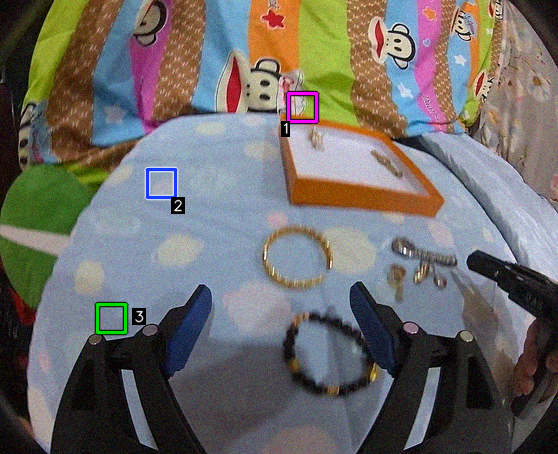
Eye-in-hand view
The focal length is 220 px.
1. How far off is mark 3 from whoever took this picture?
11.0 cm
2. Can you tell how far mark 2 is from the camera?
21.4 cm
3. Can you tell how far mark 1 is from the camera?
45.5 cm
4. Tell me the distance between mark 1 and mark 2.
38.6 cm
